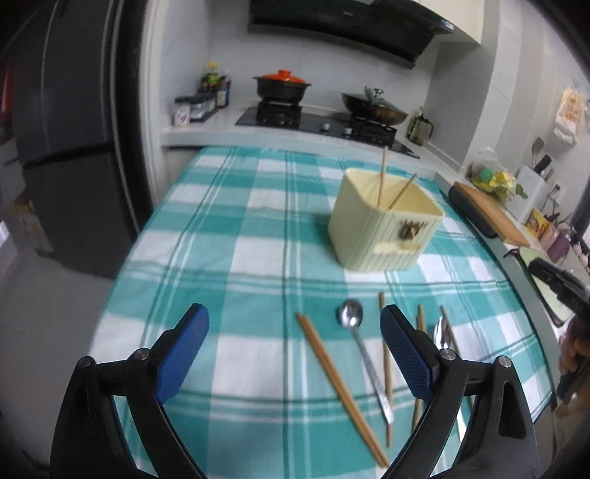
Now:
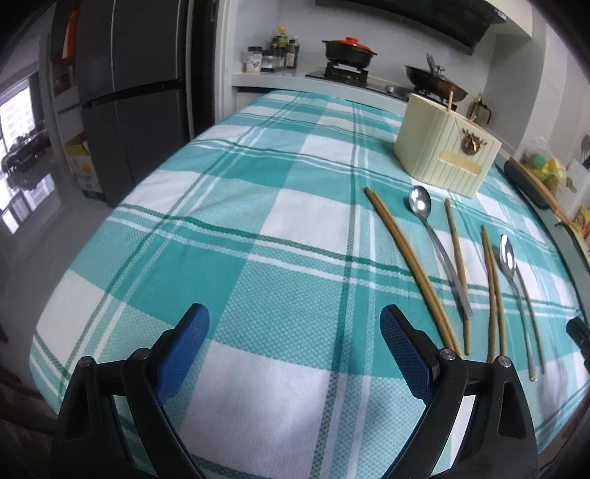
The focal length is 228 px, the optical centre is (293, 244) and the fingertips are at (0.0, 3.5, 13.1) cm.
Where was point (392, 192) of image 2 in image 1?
[324, 306]
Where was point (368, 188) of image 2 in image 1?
[299, 310]
